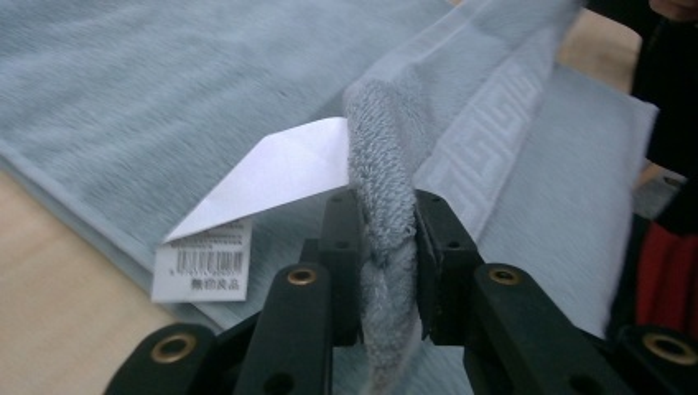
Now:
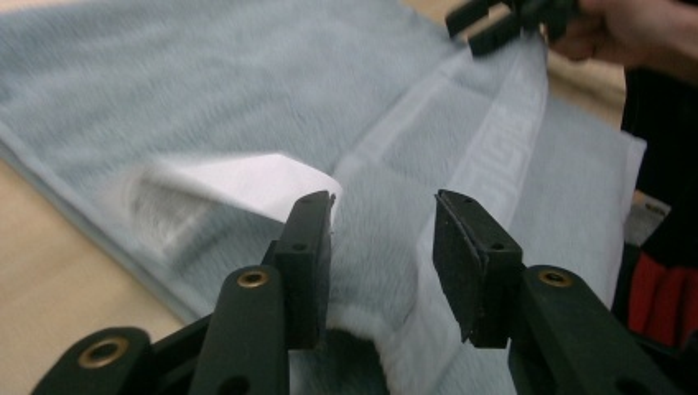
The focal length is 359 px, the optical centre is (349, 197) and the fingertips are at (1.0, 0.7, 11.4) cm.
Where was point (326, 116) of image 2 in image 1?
[309, 89]
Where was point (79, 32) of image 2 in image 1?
[50, 14]
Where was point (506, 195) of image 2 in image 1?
[501, 156]
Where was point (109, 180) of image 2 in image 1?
[79, 161]
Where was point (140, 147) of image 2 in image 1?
[112, 128]
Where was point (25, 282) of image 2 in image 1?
out of view
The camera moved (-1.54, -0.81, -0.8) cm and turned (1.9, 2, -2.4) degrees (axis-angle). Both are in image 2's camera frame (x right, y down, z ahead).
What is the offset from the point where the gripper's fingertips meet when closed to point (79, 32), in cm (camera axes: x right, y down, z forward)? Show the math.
Same point in image 1: (50, 14)
Lens distortion: small
With the camera's turn undone = (50, 14) rotated by (-1.9, -2, 2.4) degrees = (41, 11)
Parallax in x = 41 - 79 = -38 px
Pixels from centre = 41 - 349 = -308 px
Depth = (focal length * move right - pixels from centre * move ahead) / parallax = (359 * (-1.54) - (-308) * (-0.8)) / (-38) = (-552.86 - 246.4) / (-38) = -799.26 / (-38) = 21.0 cm
Right of the camera ~ -16.0 cm
Down from the camera ~ -9.8 cm
From the fingertips = (right, down, depth) - fingertips = (-16.0, -9.8, 21.0) - (1.0, 0.7, 11.4) = (-17.0, -10.5, 9.6) cm
Between the fingers? no
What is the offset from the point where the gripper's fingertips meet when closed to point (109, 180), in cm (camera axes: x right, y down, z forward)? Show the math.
Same point in image 1: (79, 161)
Lens distortion: small
With the camera's turn undone = (79, 161) rotated by (-1.9, -2, 2.4) degrees = (61, 160)
Parallax in x = 61 - 109 = -48 px
Pixels from centre = 61 - 349 = -288 px
Depth = (focal length * move right - pixels from centre * move ahead) / parallax = (359 * (-1.54) - (-288) * (-0.8)) / (-48) = (-552.86 - 230.4) / (-48) = -783.26 / (-48) = 16.3 cm
Right of the camera = (x - centre x) * depth / focal length = (109 - 349) * 16.3 / 359 = -10.9 cm
Down from the camera = (y - centre y) * depth / focal length = (180 - 197) * 16.3 / 359 = -0.8 cm
From the fingertips = (right, down, depth) - fingertips = (-10.9, -0.8, 16.3) - (1.0, 0.7, 11.4) = (-11.9, -1.5, 4.9) cm
Between the fingers? no
